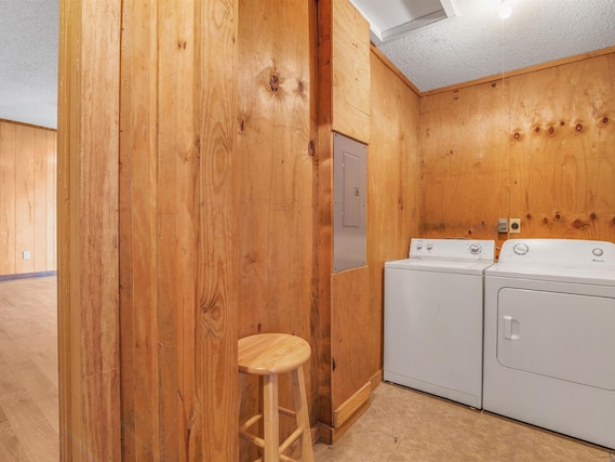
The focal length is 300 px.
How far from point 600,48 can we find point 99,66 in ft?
9.35

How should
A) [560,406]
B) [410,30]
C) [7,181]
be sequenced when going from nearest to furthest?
[560,406] < [410,30] < [7,181]

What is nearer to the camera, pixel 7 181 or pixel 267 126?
pixel 267 126

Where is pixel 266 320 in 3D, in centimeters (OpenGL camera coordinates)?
(-17, -38, -128)

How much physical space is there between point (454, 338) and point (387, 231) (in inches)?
31.9

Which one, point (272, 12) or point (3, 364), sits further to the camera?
point (3, 364)

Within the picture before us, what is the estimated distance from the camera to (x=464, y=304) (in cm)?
185

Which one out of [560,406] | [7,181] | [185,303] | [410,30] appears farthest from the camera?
[7,181]

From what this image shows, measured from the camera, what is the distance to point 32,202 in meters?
4.84

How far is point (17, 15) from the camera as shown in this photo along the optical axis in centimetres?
226

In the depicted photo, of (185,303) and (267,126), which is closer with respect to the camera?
(185,303)

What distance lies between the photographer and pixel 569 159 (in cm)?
213

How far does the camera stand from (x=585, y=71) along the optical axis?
6.77 ft

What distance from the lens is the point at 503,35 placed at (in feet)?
6.21

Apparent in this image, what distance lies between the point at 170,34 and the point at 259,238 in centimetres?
73

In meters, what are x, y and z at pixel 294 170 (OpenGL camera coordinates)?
(-0.06, 0.28, -1.41)

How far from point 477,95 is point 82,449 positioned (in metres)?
3.11

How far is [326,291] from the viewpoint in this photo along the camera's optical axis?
154 centimetres

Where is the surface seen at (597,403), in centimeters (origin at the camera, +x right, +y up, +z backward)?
(143, -85, -148)

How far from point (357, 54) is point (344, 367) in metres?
1.71

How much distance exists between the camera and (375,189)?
2.04 meters

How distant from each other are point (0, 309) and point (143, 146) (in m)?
3.85

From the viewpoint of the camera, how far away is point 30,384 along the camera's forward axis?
191cm
